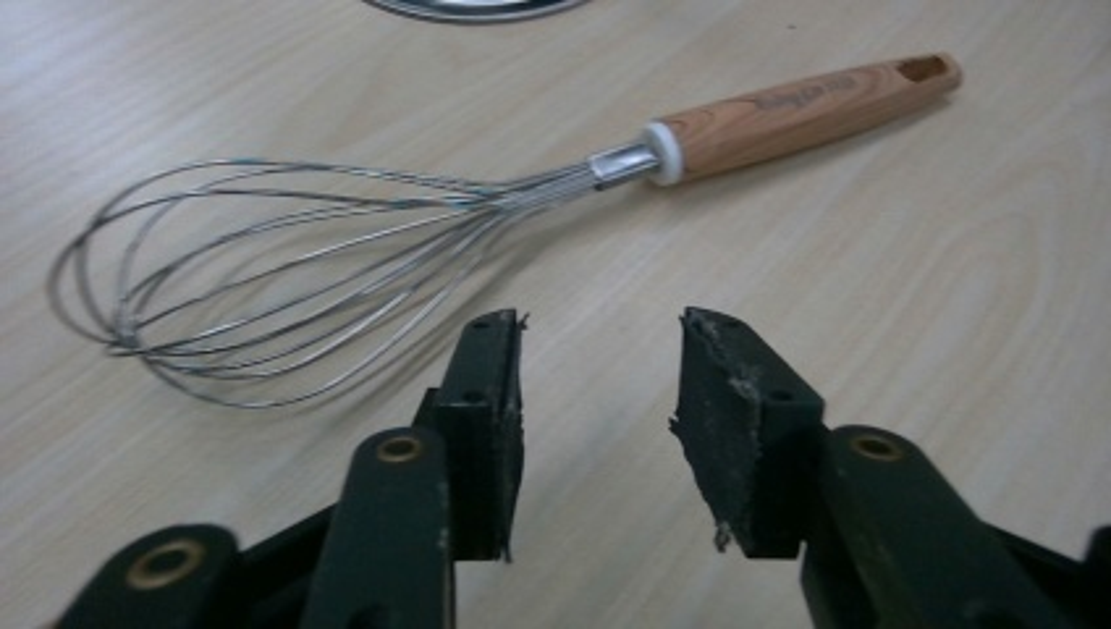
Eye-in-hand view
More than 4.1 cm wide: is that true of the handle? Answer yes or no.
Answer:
no
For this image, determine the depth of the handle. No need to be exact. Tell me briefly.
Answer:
I'd say 18 cm.
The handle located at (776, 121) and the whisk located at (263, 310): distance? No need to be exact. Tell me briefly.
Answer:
Approximately 16 cm.
